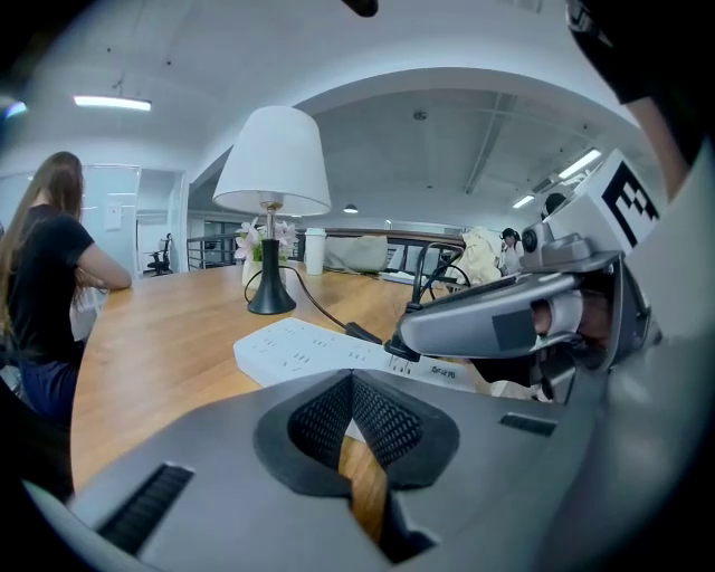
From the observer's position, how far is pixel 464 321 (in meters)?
0.073

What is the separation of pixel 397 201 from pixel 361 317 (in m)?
5.484

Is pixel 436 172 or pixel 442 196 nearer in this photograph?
pixel 436 172

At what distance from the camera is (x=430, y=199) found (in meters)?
4.517

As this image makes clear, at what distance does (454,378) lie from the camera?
0.123m

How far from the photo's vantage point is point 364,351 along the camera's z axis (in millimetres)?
158

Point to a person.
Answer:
(46, 291)

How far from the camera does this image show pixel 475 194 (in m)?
3.986

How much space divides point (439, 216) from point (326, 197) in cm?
556.7

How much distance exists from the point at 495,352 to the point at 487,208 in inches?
236.94

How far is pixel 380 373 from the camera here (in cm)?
9.8

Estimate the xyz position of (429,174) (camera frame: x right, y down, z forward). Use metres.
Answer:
(1.883, -2.834, 3.609)

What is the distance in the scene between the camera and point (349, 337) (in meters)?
0.179

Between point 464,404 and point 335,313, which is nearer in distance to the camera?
point 464,404

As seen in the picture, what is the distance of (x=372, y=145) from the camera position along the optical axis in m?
2.847

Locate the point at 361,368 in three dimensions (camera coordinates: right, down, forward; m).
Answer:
(0.005, 0.069, 0.133)

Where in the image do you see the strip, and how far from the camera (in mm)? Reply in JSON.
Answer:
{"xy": [323, 352], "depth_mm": 150}

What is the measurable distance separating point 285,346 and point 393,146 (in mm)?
4003

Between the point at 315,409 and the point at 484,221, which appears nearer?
the point at 315,409
